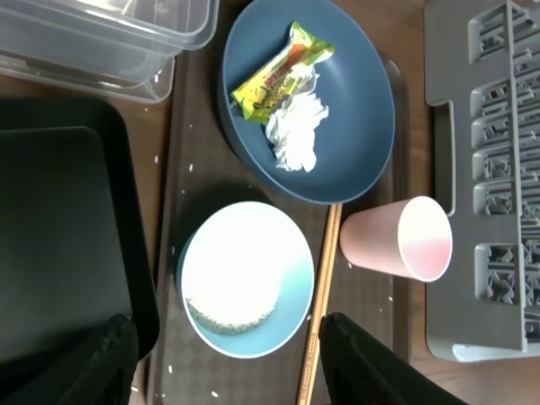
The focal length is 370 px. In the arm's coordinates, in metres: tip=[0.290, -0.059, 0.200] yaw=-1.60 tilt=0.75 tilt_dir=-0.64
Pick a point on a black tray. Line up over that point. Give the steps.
Black tray: at (3, 241)
Where the gripper would land: (94, 280)
Error right in the image: about -0.061 m
Error up in the image: about 0.027 m
Image right, in the arm's axes = (cos(yaw), sin(yaw)) = (cos(-1.60), sin(-1.60)) = (-0.029, -1.000)
Image up, in the arm's axes = (-sin(yaw), cos(yaw)) = (1.000, -0.029)
Move = error right * image right + error up * image up = -0.061 * (-0.029, -1.000) + 0.027 * (1.000, -0.029) = (0.029, 0.060) m
Target = tip + move = (0.290, -0.059) + (0.029, 0.060) = (0.319, 0.001) m
Distance to move = sqrt(0.029^2 + 0.060^2) = 0.067 m
Lined up already (within 0.02 m)? 0.067 >= 0.02, so no
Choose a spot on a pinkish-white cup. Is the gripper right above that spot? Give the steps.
Pinkish-white cup: at (396, 236)
Where the gripper would land: (94, 280)
Error right in the image: about 0.236 m
Error up in the image: about 0.036 m
Image right, in the arm's axes = (cos(yaw), sin(yaw)) = (cos(-1.60), sin(-1.60)) = (-0.029, -1.000)
Image up, in the arm's axes = (-sin(yaw), cos(yaw)) = (1.000, -0.029)
Move = error right * image right + error up * image up = 0.236 * (-0.029, -1.000) + 0.036 * (1.000, -0.029) = (0.029, -0.237) m
Target = tip + move = (0.290, -0.059) + (0.029, -0.237) = (0.319, -0.296) m
Distance to move = sqrt(0.029^2 + (-0.237)^2) = 0.239 m
Lined up (within 0.02 m)? 0.239 >= 0.02, so no
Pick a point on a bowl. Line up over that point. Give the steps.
Bowl: at (353, 134)
Where the gripper would land: (94, 280)
Error right in the image: about 0.255 m
Error up in the image: about 0.150 m
Image right, in the arm's axes = (cos(yaw), sin(yaw)) = (cos(-1.60), sin(-1.60)) = (-0.029, -1.000)
Image up, in the arm's axes = (-sin(yaw), cos(yaw)) = (1.000, -0.029)
Move = error right * image right + error up * image up = 0.255 * (-0.029, -1.000) + 0.150 * (1.000, -0.029) = (0.143, -0.259) m
Target = tip + move = (0.290, -0.059) + (0.143, -0.259) = (0.433, -0.318) m
Distance to move = sqrt(0.143^2 + (-0.259)^2) = 0.296 m
Lined up already (within 0.02 m)? 0.296 >= 0.02, so no
